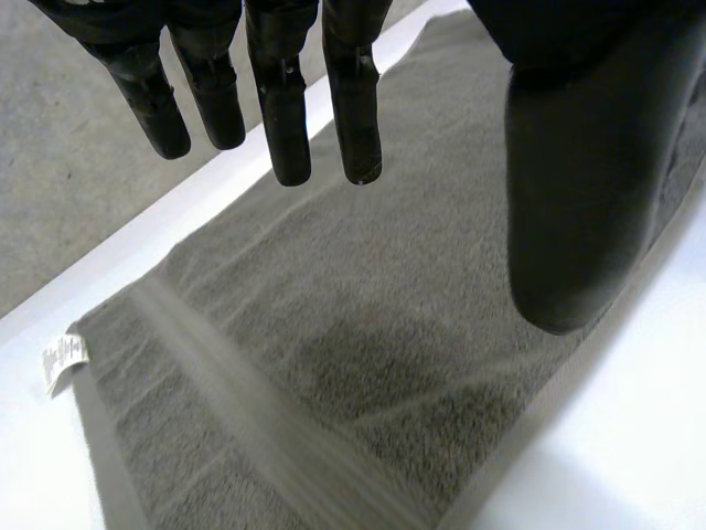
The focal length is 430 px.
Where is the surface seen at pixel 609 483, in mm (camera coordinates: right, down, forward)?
(86, 72, 144)

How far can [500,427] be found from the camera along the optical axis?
16.9cm

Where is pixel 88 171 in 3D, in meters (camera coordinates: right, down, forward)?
(-0.391, -0.143, 0.633)

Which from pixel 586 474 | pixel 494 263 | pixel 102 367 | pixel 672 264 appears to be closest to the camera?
pixel 586 474

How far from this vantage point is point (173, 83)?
2.206 feet

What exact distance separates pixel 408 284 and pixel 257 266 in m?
0.141

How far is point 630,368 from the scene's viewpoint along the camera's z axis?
0.168m

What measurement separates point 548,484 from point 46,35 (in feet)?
2.422

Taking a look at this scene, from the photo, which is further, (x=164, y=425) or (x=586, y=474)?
(x=164, y=425)

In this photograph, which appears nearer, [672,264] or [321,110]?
[672,264]

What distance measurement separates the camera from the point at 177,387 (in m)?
0.274

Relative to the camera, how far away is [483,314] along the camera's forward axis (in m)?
0.212

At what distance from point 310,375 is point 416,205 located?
143mm

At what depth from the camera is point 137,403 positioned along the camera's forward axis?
0.922 ft

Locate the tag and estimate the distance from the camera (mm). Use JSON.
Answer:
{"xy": [65, 360], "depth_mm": 356}

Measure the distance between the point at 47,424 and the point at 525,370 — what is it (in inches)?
13.08

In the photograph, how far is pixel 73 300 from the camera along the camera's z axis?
0.496 meters

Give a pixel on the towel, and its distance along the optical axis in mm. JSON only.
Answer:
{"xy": [332, 366], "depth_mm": 228}

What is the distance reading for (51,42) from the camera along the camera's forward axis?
1.876 feet
